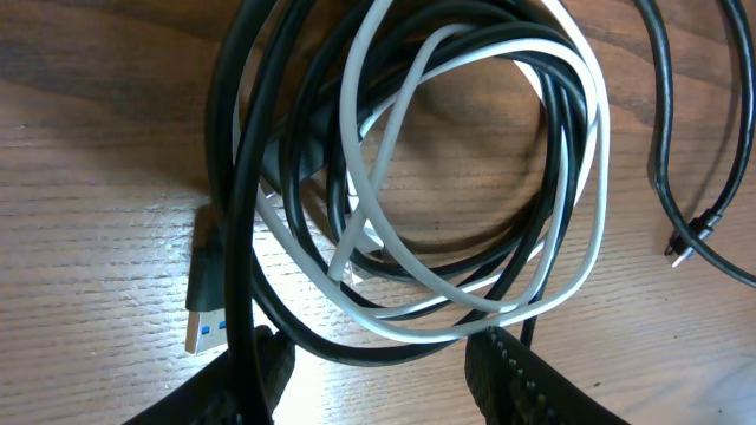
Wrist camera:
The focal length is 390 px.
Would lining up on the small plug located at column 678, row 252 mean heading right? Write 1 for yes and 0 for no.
1
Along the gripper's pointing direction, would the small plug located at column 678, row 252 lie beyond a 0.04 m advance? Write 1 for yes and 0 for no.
1
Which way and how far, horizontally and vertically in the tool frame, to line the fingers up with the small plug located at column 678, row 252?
0.153 m right and 0.031 m down
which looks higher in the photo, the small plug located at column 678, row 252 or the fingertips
the small plug located at column 678, row 252
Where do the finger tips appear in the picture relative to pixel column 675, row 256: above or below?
below
